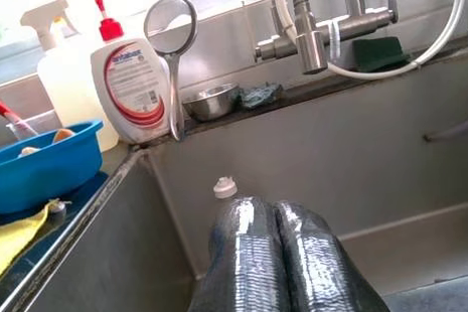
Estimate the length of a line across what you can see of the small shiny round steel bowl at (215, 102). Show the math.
Real size ~ 7.5 cm
Edge pixels: (188, 112), (239, 95)
Size in pixels = sqrt((239 - 188)**2 + (112 - 95)**2) = 54 px
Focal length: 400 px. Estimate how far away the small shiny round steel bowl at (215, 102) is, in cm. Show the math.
Depth = focal length * real size / size in pixels = 400 * 7.5 / 54 = 55.6 cm
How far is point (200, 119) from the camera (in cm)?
56.2
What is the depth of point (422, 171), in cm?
58.6
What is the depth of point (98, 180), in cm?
44.5
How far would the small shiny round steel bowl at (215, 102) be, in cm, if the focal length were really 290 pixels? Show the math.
Depth = focal length * real size / size in pixels = 290 * 7.5 / 54 = 40.3 cm
